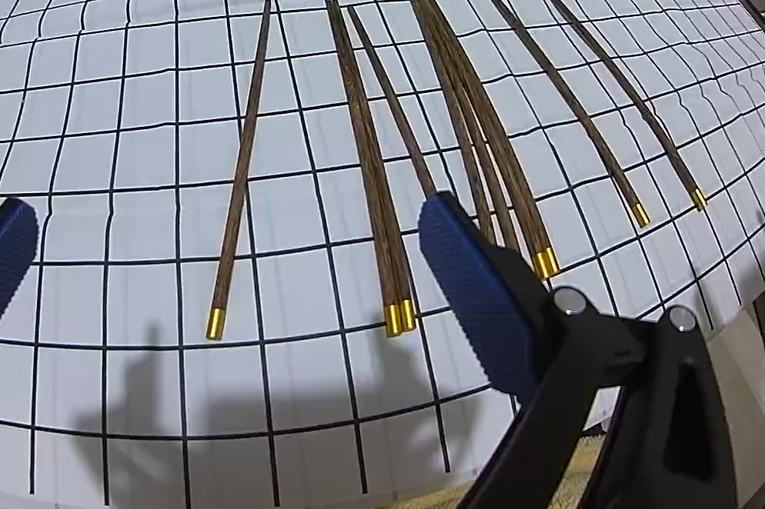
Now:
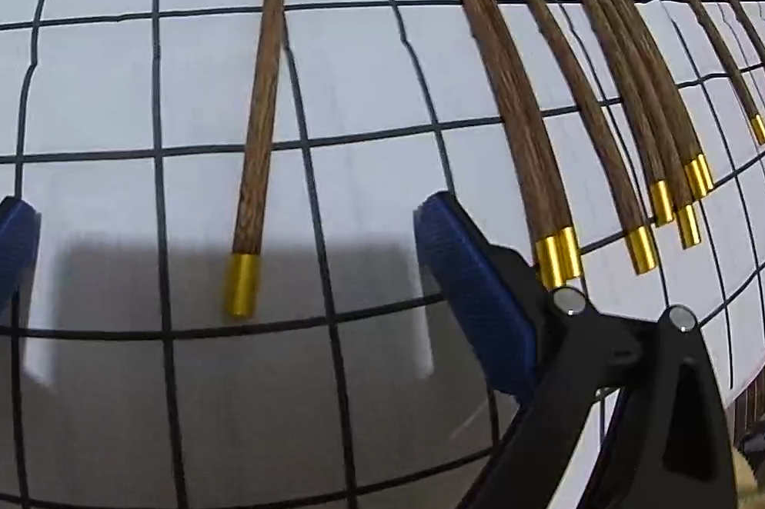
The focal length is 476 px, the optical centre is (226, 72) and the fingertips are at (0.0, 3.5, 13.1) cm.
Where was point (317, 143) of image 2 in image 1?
[260, 255]
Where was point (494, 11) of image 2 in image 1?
[380, 170]
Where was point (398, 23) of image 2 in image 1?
[315, 185]
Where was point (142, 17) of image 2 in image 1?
[170, 187]
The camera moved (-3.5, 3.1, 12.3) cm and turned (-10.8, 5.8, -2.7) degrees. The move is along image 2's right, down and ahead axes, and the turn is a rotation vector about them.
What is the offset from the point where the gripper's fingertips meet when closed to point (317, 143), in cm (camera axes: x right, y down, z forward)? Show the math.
In image 1: (260, 255)
Lens distortion: small
Corrected for the turn = (260, 255) rotated by (10.8, -5.8, 2.7) degrees = (205, 158)
Parallax in x = 205 − 317 = -112 px
Pixels from centre = 205 − 226 = -21 px
Depth = (focal length × move right − pixels from centre × move ahead) ÷ parallax = (476 × (-3.5) − (-21) × 12.3) ÷ (-112) = (-1666 − (-258.3)) ÷ (-112) = -1407.7 ÷ (-112) = 12.6 cm
Right of the camera = (x − centre x) × depth ÷ focal length = (317 − 226) × 12.6 ÷ 476 = 2.4 cm
Down from the camera = (y − centre y) × depth ÷ focal length = (143 − 72) × 12.6 ÷ 476 = 1.9 cm
From the fingertips = (right, down, depth) − fingertips = (2.4, 1.9, 12.6) − (0.0, 3.5, 13.1) = (2.4, -1.6, -0.5) cm
Between the fingers? maybe
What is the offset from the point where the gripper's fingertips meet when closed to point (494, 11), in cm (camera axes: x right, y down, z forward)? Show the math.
In image 1: (380, 170)
Lens distortion: too large to triangulate
Depth ≈ 15.1 cm
Right of the camera ≈ 9.6 cm
Down from the camera ≈ -2.2 cm
From the fingertips = (right, down, depth) − fingertips = (9.6, -2.2, 15.1) − (0.0, 3.5, 13.1) = (9.6, -5.7, 2.0) cm
Between the fingers? no
